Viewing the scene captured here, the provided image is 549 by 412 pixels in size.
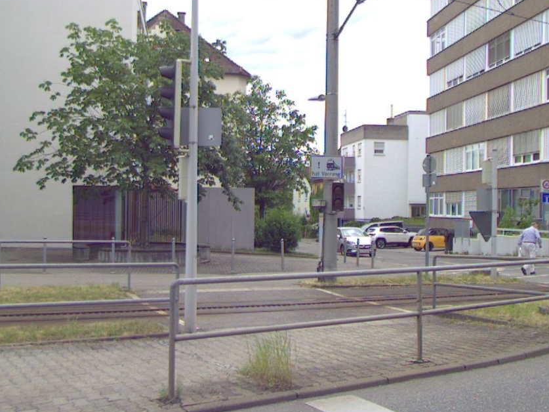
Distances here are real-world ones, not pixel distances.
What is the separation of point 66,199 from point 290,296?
15907mm

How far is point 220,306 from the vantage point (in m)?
10.5

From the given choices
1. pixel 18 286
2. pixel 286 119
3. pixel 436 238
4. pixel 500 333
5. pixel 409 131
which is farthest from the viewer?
pixel 409 131

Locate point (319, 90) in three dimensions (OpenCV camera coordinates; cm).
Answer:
(99, -250, 1463)

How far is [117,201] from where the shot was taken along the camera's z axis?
25.7 m

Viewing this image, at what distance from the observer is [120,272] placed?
15.3 m

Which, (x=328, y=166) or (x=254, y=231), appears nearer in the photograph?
(x=328, y=166)

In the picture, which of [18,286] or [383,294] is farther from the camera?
[383,294]

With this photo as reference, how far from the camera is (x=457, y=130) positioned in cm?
5034

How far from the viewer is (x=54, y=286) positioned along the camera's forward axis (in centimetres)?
1168

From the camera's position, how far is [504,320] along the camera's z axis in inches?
358

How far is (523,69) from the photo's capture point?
4056 cm

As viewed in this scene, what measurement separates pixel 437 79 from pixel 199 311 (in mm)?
48753

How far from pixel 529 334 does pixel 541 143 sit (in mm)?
33768

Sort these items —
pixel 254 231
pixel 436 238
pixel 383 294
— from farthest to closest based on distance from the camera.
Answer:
pixel 436 238, pixel 254 231, pixel 383 294

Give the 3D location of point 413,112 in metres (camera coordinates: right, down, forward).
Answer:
(14.71, -9.57, 69.65)

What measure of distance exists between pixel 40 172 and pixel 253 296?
38.4ft

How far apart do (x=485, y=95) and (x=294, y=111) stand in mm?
19966

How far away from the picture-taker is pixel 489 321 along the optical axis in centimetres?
905

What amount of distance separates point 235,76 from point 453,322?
131 ft

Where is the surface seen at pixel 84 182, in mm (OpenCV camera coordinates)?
(-7634, -893, 25375)

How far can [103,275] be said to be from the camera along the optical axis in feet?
47.0
